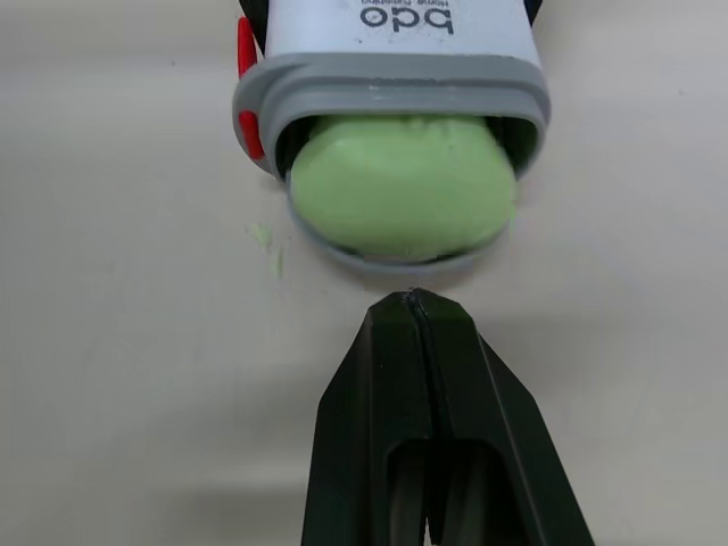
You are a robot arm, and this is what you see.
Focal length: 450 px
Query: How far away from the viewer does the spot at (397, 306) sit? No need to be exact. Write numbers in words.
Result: Nine centimetres.
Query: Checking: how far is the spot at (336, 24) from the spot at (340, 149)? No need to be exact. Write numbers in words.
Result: Three centimetres.
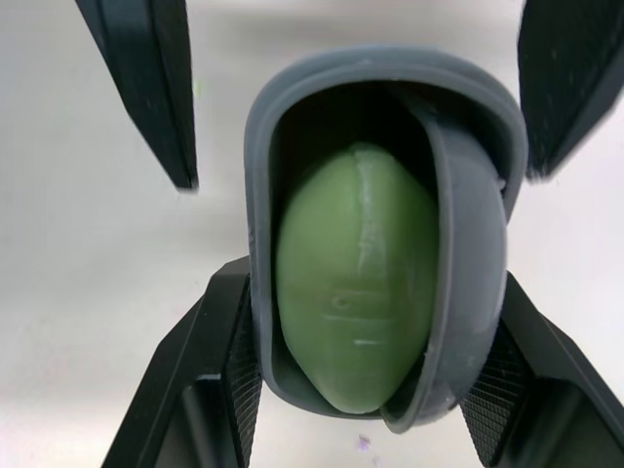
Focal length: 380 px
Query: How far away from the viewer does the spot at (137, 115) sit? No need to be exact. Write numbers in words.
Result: Six centimetres.
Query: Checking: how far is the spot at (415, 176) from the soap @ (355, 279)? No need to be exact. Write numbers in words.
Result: Two centimetres.
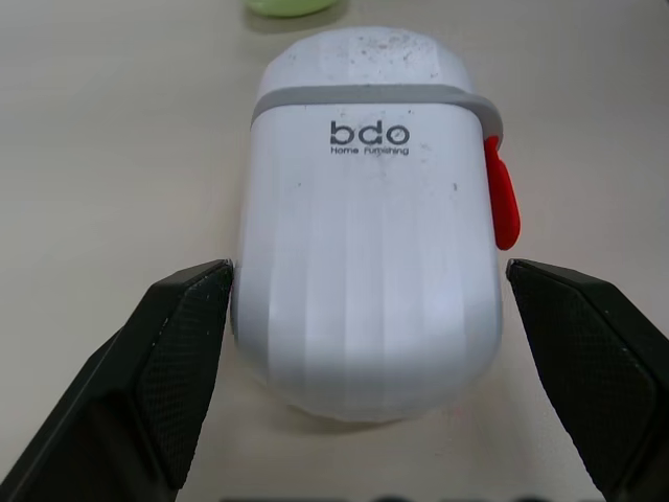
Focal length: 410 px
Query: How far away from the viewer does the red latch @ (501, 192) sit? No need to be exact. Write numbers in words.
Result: Eleven centimetres.
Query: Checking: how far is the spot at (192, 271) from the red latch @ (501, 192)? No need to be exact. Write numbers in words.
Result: Eight centimetres.
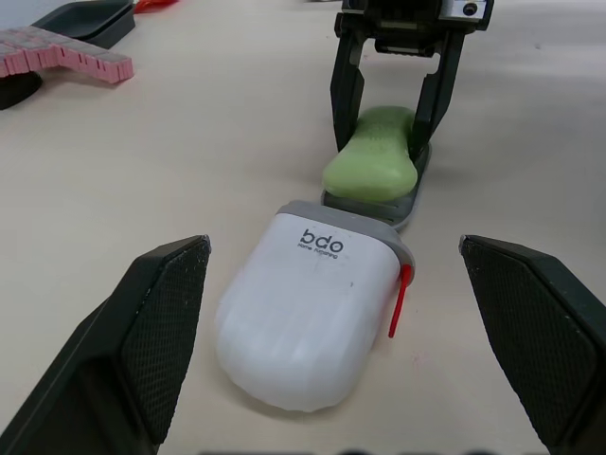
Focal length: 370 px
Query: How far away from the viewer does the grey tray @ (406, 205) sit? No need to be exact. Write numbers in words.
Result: Twenty centimetres.
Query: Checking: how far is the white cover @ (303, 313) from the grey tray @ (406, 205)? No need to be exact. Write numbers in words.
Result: Nine centimetres.
